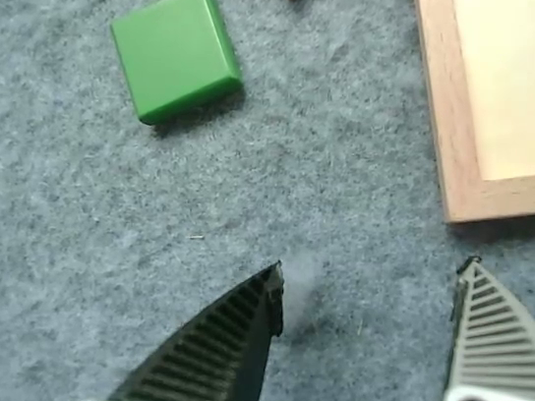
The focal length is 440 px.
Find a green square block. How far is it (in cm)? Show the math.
Position in the image: (174, 46)
Edge pixels: (125, 74), (226, 33)
Size in pixels = sqrt((226 - 125)^2 + (74 - 33)^2) = 109 px
True size ≈ 3.5 cm
Depth = focal length * true size / size in pixels = 440 * 3.5 / 109 = 14.1 cm
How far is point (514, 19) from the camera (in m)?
0.128
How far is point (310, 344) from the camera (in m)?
0.134
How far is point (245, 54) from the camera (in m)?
0.145
